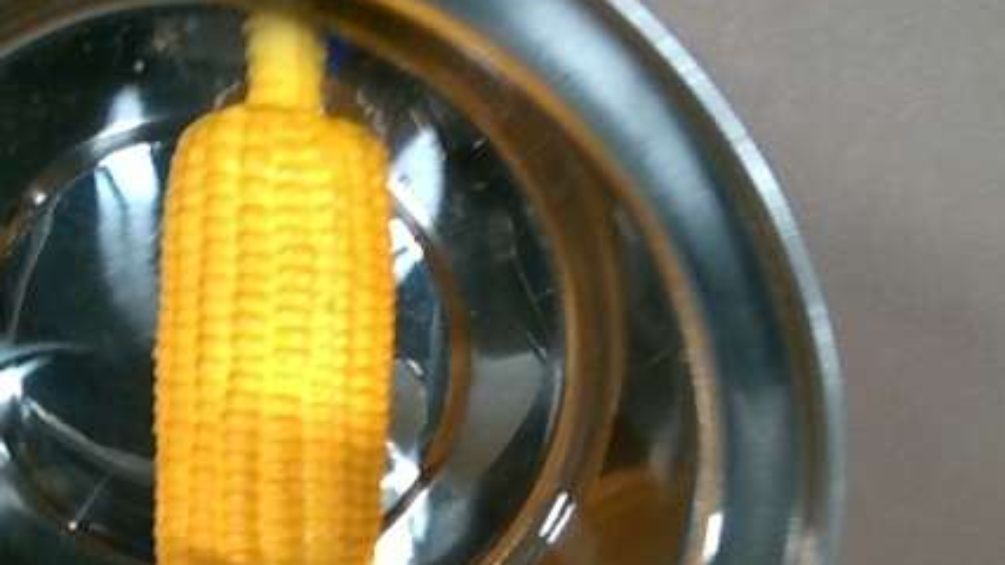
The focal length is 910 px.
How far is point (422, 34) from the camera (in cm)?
18.5
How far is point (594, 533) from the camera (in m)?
0.220
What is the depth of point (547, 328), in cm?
24.3
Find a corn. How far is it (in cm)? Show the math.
Position in the image: (274, 330)
Endpoints: (156, 420), (384, 434)
Apparent span = sqrt((384 - 156)**2 + (434 - 420)**2) = 228 px
Real span ~ 4.7 cm
Depth = focal length * real span / apparent span = 910 * 4.7 / 228 = 18.8 cm
